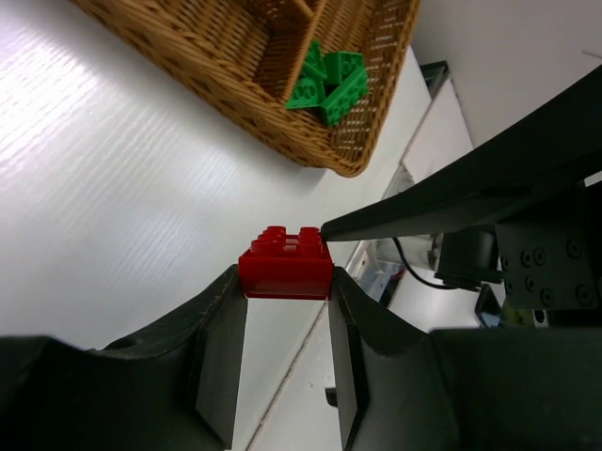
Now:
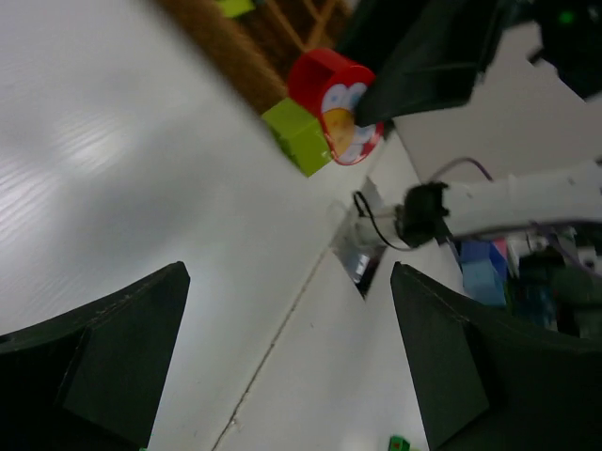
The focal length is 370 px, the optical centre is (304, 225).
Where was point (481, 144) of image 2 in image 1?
hidden
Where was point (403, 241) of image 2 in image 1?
[437, 277]
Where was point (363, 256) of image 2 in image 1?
[384, 272]
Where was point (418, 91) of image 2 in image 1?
moved
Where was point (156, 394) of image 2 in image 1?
on the gripper
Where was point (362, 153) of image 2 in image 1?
moved
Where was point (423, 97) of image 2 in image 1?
moved
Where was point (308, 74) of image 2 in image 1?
moved
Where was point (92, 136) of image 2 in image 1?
out of view
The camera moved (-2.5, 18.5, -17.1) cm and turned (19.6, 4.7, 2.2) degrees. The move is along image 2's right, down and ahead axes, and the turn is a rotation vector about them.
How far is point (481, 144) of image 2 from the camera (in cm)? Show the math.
Match in image 1: hidden, so can't triangulate
Depth ≈ 78.5 cm
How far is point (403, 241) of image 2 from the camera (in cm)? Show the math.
Match in image 1: (437, 277)
Lens distortion: small
With the camera's turn undone = (437, 277) rotated by (-19.6, -4.7, -2.2) degrees = (421, 410)
Disparity in y = 410 - 241 = 169 px
Pixels from centre = 410 - 225 = 185 px
Depth = (focal length × move down - pixels from centre × move ahead) / disparity = (370 × 18.5 - 185 × (-17.1)) / 169 = (6845 - (-3163.5)) / 169 = 10008.5 / 169 = 59.2 cm
